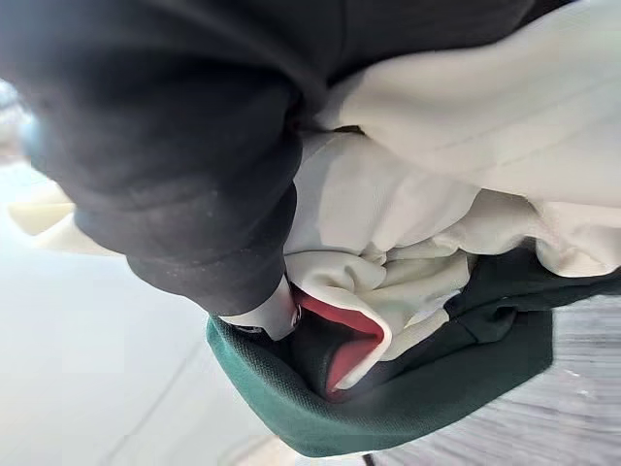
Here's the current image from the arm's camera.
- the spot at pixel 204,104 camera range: 4.6 cm
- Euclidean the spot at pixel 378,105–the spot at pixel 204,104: 3.9 cm
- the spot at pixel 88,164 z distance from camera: 4.9 cm
